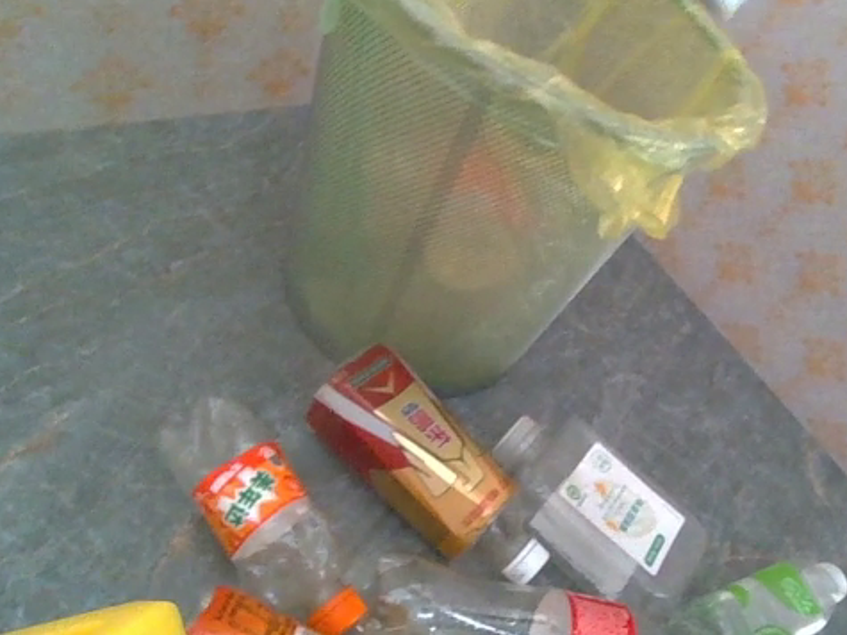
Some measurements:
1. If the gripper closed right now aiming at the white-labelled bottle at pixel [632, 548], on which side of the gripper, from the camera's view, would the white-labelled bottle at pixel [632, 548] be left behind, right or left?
right
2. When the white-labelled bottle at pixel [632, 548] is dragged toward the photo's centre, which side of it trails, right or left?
right
